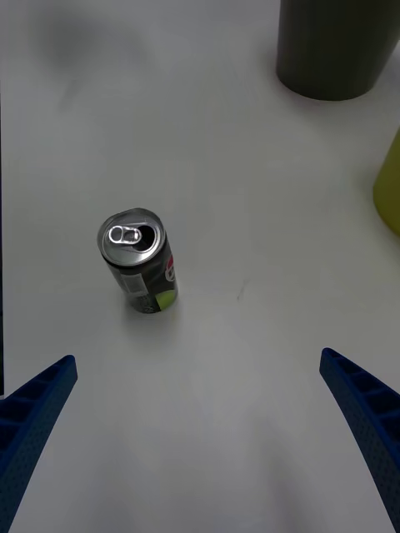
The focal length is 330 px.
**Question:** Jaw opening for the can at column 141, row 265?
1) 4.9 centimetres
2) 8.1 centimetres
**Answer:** 1

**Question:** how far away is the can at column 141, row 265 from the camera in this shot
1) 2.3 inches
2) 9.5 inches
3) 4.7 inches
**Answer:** 2

